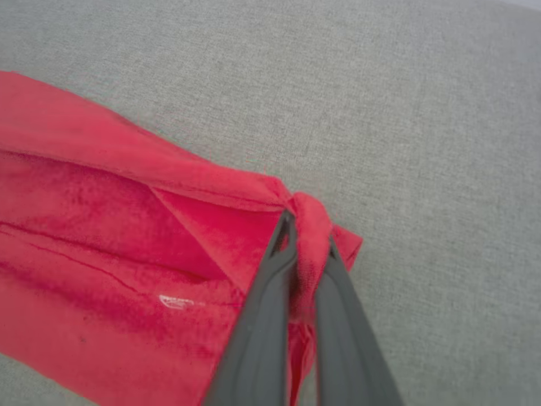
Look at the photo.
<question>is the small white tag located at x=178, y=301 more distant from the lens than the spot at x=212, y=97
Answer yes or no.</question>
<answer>no</answer>
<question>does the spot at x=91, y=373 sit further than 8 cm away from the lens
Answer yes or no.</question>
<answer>yes</answer>
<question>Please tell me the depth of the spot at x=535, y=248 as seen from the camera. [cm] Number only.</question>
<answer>15.0</answer>
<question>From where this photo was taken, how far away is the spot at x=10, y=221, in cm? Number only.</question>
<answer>19.1</answer>
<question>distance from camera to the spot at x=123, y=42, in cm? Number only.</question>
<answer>23.9</answer>
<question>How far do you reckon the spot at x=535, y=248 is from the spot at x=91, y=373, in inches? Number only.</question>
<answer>10.6</answer>
